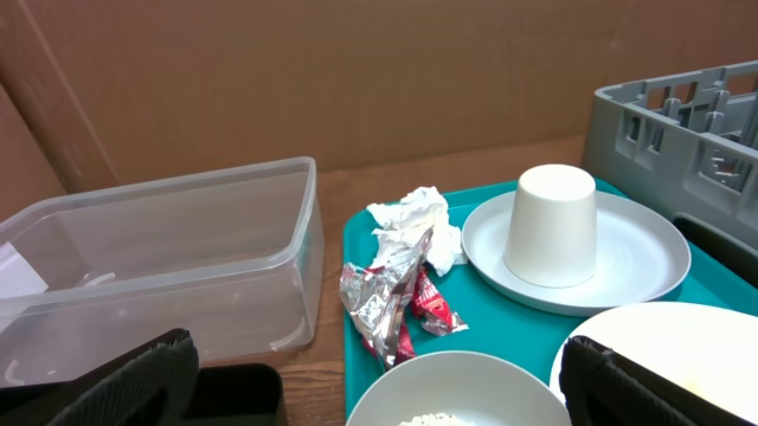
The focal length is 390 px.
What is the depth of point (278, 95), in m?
0.577
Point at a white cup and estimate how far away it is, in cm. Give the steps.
Pixel: (551, 249)
Edge pixels: (550, 165), (550, 286)
Size in pixels = 286 - 165 = 121 px
Real size ≈ 10.2 cm
Distance = focal length × real size / size in pixels = 390 × 10.2 / 121 = 32.9 cm
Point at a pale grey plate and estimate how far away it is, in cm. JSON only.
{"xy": [643, 249], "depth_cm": 34.7}
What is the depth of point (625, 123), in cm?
40.3
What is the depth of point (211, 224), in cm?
42.5
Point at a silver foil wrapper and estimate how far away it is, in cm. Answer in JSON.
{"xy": [377, 289], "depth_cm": 29.2}
